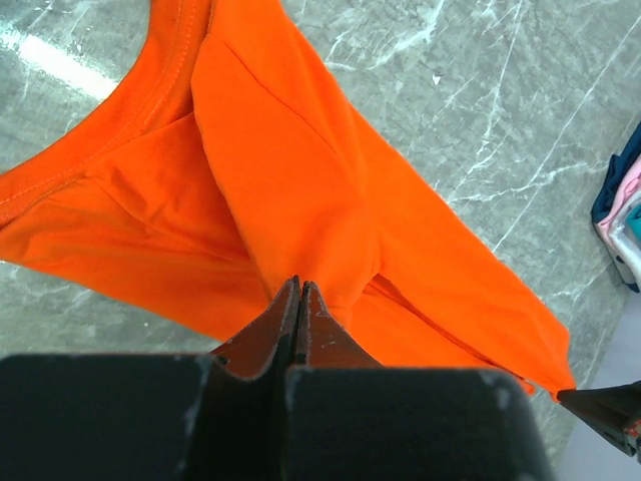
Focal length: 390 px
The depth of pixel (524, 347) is 43.0 centimetres.
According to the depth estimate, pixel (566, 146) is 49.8 centimetres from the camera.
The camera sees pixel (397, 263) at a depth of 35.5 centimetres.
